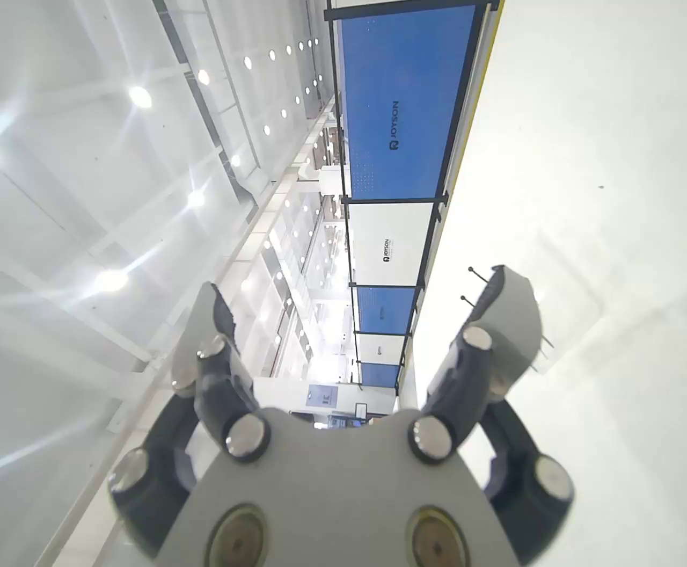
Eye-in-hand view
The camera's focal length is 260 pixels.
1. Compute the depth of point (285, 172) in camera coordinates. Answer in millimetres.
5535
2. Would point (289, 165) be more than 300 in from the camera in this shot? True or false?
False.
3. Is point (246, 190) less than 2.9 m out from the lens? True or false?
False.
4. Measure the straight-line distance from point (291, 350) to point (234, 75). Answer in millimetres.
5450
